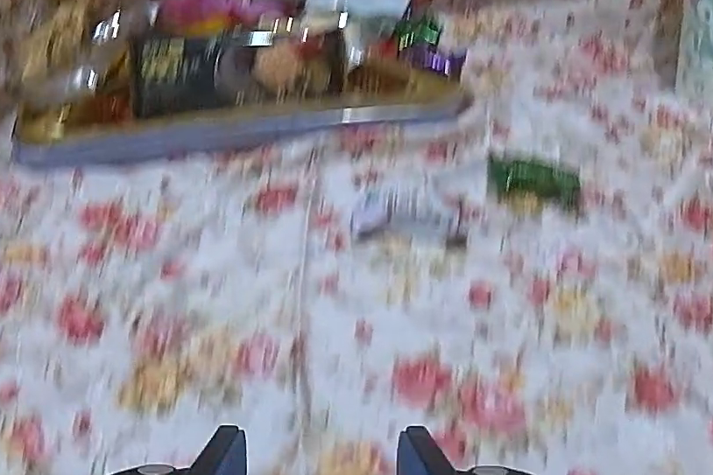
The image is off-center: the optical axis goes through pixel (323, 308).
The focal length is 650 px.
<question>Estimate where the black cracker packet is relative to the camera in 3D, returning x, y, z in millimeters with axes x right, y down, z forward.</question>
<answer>(-87, -133, 387)</answer>
